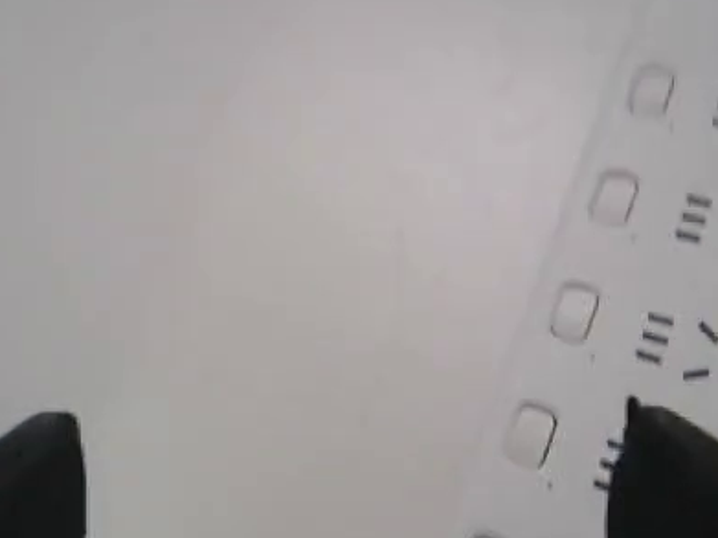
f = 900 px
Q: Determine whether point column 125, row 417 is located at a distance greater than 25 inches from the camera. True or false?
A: false
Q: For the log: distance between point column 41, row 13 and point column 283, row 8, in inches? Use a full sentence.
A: Taking depth into account, point column 41, row 13 and point column 283, row 8 are 5 inches apart.
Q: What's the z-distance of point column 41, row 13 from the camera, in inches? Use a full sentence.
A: Point column 41, row 13 is at a depth of 18 inches.
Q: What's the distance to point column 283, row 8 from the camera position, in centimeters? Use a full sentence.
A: The z-distance from the camera to point column 283, row 8 is 41 centimeters.
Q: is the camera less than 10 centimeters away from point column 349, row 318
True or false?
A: false
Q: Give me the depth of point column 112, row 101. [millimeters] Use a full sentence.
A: Along the camera's viewing axis, point column 112, row 101 is 413 millimeters out.
